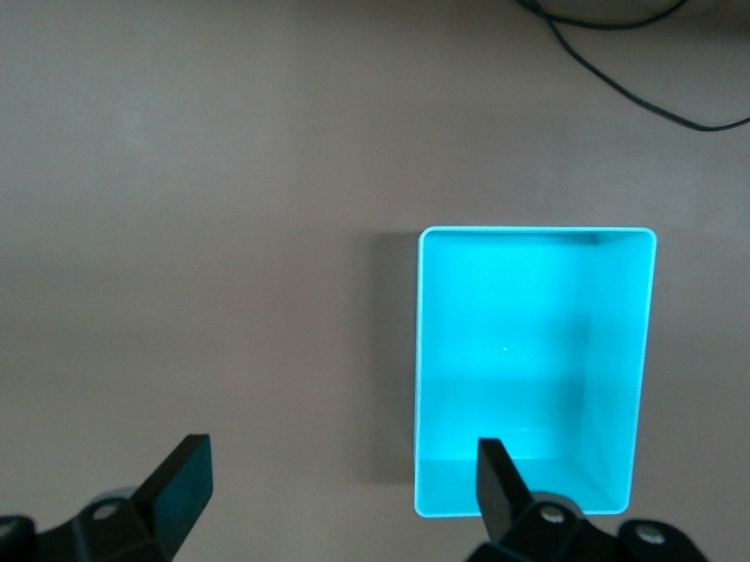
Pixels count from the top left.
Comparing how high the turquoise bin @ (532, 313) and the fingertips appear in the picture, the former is higher.
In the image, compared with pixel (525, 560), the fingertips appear higher.
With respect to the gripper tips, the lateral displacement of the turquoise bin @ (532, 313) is 0.205 m right.
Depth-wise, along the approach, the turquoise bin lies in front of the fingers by 0.391 m.
